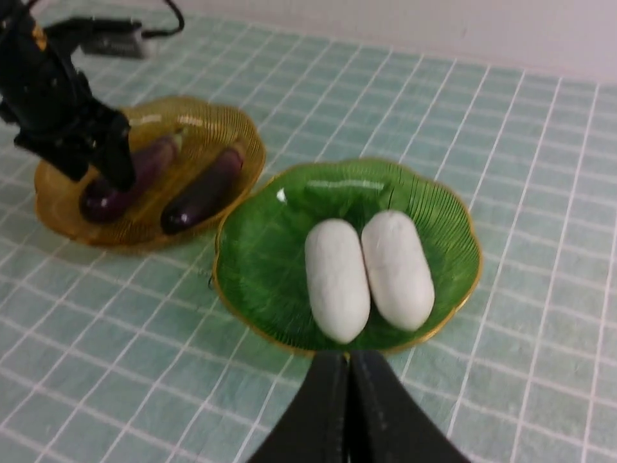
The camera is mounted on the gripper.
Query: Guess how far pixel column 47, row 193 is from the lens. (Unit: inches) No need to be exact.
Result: 25
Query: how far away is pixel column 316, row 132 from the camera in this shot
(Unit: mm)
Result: 741
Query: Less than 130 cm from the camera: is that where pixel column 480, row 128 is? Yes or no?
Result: yes
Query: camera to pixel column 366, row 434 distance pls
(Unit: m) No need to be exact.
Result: 0.09
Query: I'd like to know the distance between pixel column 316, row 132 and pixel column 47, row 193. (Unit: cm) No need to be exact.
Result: 32
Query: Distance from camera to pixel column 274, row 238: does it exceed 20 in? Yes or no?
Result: yes
